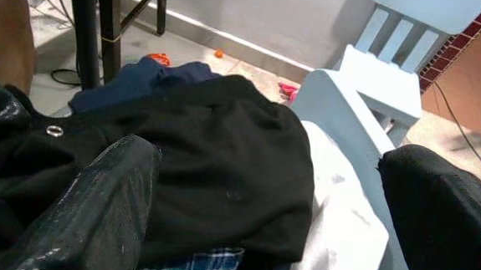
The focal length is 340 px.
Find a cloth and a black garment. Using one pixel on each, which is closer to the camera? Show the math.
Cloth: at (144, 78), depth ≈ 36.8 cm
Black garment: at (452, 226), depth ≈ 7.0 cm
Comparison: 7.0 < 36.8
Closer: black garment
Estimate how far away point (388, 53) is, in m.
1.205
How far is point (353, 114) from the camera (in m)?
0.388
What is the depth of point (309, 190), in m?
0.281
